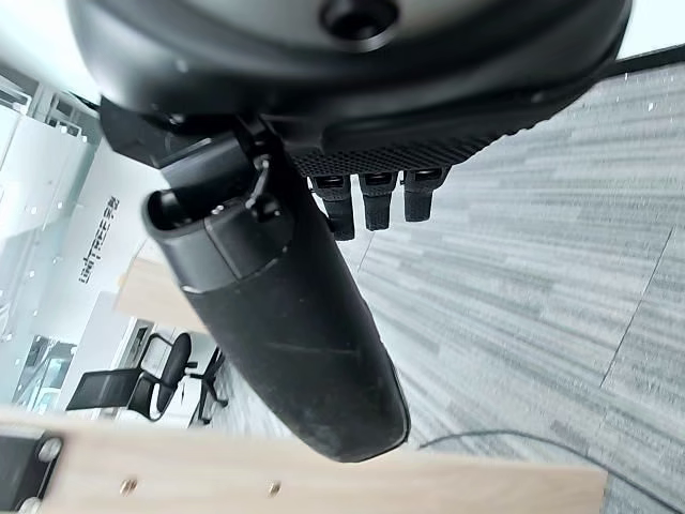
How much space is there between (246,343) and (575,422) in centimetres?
77.9

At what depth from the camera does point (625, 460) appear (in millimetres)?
545

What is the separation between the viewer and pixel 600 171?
743mm

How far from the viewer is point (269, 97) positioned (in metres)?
0.048

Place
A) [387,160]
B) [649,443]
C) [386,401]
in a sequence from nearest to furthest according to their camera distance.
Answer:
[387,160], [386,401], [649,443]

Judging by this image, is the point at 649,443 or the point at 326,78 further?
the point at 649,443

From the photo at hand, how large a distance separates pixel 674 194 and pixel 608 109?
28.4 cm

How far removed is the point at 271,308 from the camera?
6.9 cm

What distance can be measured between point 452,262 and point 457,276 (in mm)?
56

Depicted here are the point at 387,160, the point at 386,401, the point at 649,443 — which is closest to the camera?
the point at 387,160

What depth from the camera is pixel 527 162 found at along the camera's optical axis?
3.023ft

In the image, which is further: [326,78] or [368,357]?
[368,357]

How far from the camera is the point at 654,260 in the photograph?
608 mm

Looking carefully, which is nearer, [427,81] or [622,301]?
[427,81]

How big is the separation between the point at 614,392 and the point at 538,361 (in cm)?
14.3

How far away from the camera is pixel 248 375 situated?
7.9 cm

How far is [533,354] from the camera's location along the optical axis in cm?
73.1

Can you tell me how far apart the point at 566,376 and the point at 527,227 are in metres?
0.377

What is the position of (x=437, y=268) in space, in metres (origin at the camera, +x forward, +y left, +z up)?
(1.062, -0.314, -0.001)

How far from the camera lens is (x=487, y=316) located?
33.75 inches

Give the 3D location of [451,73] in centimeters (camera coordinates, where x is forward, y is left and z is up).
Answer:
(4.5, -1.5, 2.7)

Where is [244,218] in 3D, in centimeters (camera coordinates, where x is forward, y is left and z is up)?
(5.9, 1.8, 0.9)
